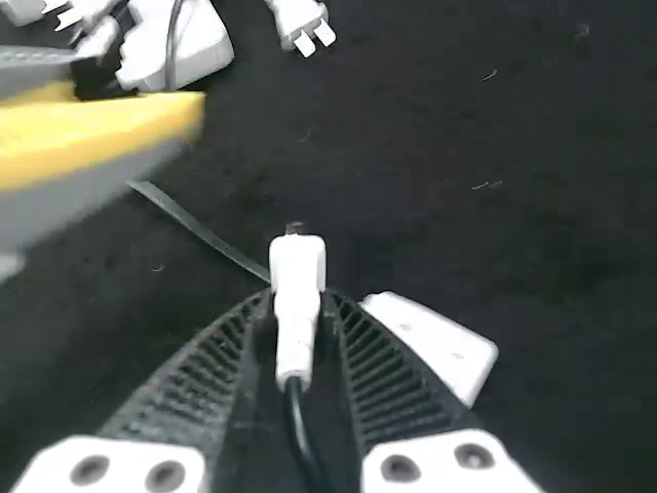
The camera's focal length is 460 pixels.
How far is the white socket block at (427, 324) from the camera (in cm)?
16.0
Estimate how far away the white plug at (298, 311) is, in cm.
12.3
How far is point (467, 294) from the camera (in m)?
0.196
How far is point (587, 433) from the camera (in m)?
0.175
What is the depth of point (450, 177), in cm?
21.5
